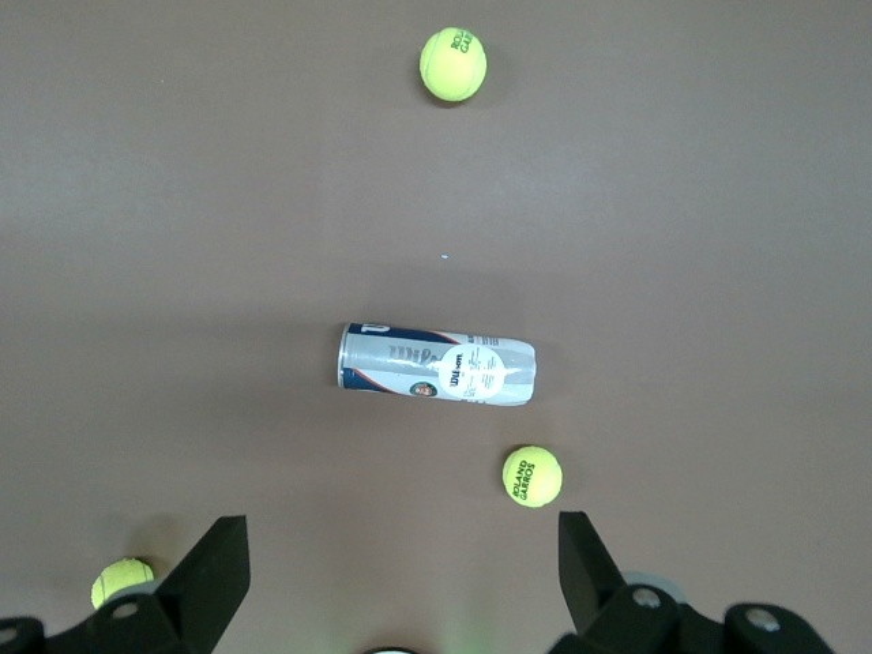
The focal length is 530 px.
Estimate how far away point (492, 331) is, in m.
0.623
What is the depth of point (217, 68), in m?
0.573
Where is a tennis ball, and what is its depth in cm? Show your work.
Pixel: (453, 55)
Edges: (420, 64), (485, 64)
Size in the image = 485 - 420 = 65 px
Actual size: about 6.6 cm
Distance from the camera = focal length * actual size / size in the image = 530 * 6.6 / 65 = 53.8 cm
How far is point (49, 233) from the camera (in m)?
0.605
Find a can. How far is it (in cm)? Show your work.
Pixel: (383, 360)
Edges: (340, 354), (535, 375)
Size in the image = sqrt((535 - 340)^2 + (375 - 354)^2) = 196 px
Actual size: about 20.9 cm
Distance from the camera = focal length * actual size / size in the image = 530 * 20.9 / 196 = 56.5 cm
